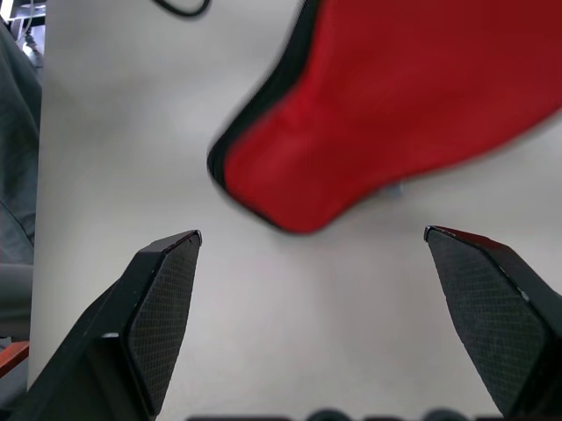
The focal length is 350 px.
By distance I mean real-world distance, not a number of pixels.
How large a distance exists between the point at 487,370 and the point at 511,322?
15mm

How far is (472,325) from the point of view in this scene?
8.1 centimetres

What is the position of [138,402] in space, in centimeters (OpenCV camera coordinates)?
(-2.7, 3.7, 6.6)

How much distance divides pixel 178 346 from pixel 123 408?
0.021m

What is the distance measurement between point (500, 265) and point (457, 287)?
18 millimetres

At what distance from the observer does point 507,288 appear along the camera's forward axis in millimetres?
68

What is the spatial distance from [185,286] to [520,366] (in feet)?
0.250

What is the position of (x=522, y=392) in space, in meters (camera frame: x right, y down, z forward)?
(0.046, 0.034, 0.065)

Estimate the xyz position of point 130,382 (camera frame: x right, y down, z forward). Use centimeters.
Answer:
(-2.7, 3.2, 6.3)

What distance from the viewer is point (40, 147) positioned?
1.131 ft

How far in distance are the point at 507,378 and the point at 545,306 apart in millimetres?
18

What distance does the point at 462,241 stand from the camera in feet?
0.283

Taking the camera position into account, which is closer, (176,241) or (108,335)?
(108,335)

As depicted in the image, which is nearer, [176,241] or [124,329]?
[124,329]

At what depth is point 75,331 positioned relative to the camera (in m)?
0.060

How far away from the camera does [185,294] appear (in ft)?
0.302

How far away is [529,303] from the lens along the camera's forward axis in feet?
0.207

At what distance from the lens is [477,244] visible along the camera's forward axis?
8.1 centimetres

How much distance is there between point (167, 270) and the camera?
77mm
